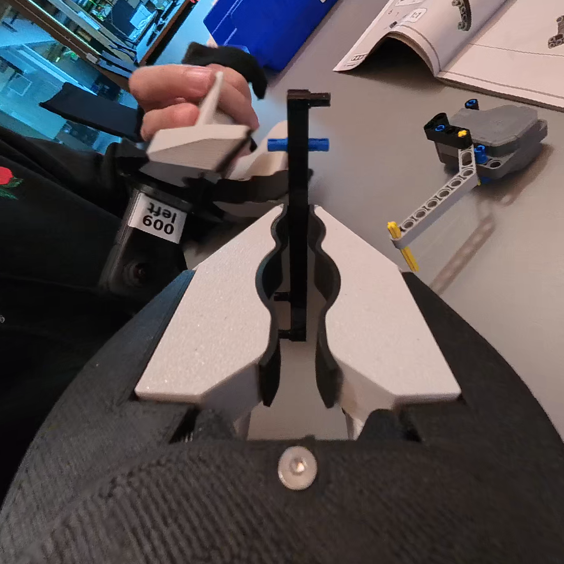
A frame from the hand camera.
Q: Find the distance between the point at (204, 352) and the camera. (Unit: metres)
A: 0.075 metres
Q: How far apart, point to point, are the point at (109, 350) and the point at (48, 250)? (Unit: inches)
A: 11.1 inches
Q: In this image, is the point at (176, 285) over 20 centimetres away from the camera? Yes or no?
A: no
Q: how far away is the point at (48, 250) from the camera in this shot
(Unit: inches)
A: 11.7 inches
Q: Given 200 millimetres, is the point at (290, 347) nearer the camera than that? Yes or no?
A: no
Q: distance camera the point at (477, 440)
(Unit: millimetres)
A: 60 millimetres
